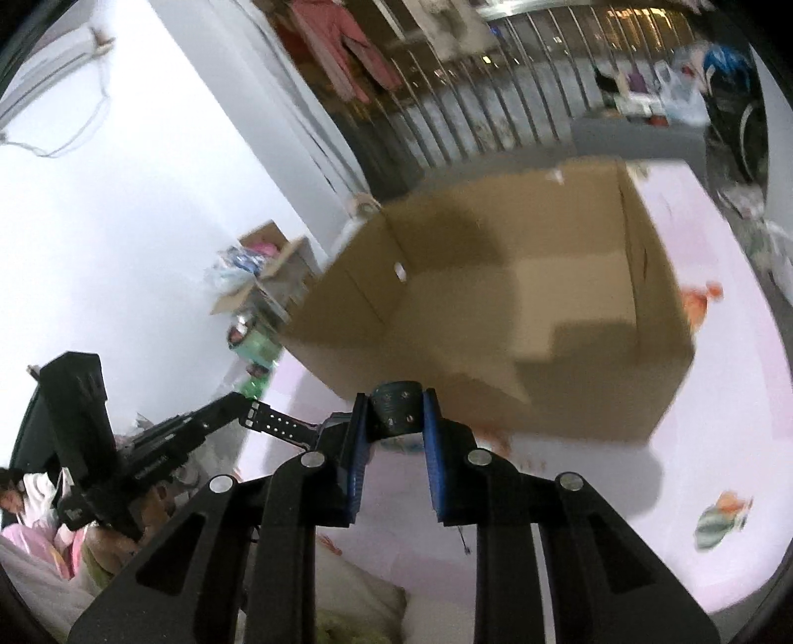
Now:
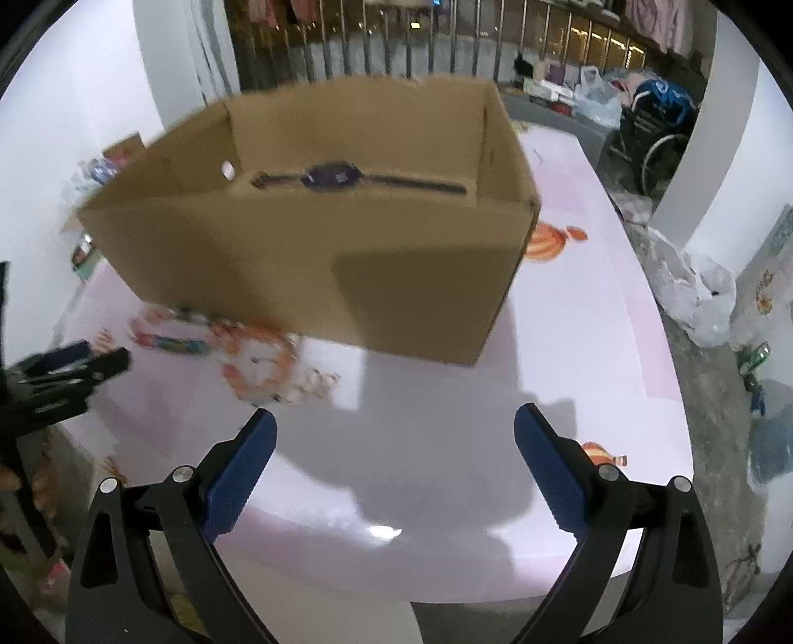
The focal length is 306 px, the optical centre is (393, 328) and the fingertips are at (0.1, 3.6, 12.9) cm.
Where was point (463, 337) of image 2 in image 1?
[639, 424]
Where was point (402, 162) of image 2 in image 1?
[558, 248]
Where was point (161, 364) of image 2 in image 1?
[383, 460]
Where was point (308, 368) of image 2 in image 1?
[520, 456]
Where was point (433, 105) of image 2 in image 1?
[574, 194]
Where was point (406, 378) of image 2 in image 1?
[595, 458]
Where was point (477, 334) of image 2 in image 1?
[649, 421]
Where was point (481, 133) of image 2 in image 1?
[622, 214]
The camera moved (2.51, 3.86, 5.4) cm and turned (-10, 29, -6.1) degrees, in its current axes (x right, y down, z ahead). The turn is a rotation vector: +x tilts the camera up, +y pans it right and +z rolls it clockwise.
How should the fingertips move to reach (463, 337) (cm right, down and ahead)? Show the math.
Same point in image 1: (639, 424)
Lens distortion: too large to triangulate
Estimated depth ≈ 14.4 cm
Right of the camera = (x - centre x) · depth / focal length = (463 - 393) · 14.4 / 306 = 3.3 cm
Down from the camera = (y - centre y) · depth / focal length = (337 - 328) · 14.4 / 306 = 0.4 cm
Offset = (right, down, depth) - fingertips = (3.3, 0.4, 14.4) - (0.1, 3.6, 12.9) = (3.2, -3.2, 1.5) cm
Between the fingers? no
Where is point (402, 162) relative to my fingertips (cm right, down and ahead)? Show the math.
Same point in image 1: (558, 248)
Lens distortion: too large to triangulate
Estimated depth ≈ 28.8 cm
Right of the camera ≈ 1.0 cm
Down from the camera ≈ -17.5 cm
Offset = (right, down, depth) - fingertips = (1.0, -17.5, 28.8) - (0.1, 3.6, 12.9) = (0.9, -21.1, 15.9) cm
Between the fingers? no
